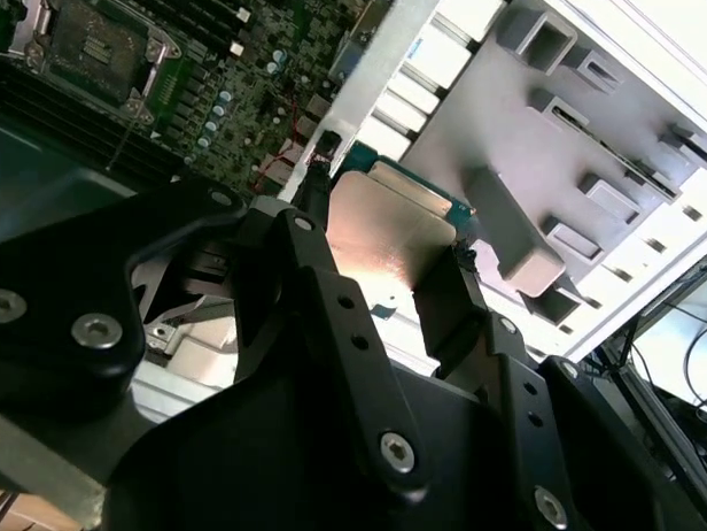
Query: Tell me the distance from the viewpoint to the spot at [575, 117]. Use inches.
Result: 13.3 inches
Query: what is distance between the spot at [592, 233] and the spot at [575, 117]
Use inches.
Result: 4.9 inches
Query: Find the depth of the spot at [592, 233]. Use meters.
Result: 0.415 meters
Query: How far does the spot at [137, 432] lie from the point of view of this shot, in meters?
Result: 0.064 meters
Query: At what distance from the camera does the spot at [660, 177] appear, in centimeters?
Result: 36.2 centimeters
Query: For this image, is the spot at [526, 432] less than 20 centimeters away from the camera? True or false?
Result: true
